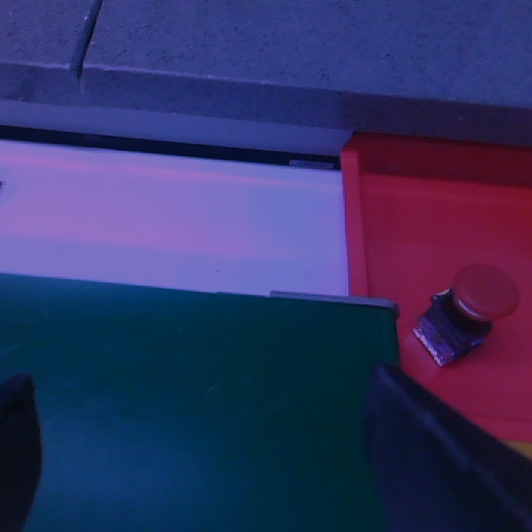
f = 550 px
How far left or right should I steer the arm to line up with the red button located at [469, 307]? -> right by 15.7 centimeters
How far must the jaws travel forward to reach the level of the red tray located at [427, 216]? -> 33.4 centimeters
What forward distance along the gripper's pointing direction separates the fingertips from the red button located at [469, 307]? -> 19.6 centimeters
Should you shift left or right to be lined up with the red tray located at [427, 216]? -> right
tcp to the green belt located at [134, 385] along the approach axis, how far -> 16.2 centimeters
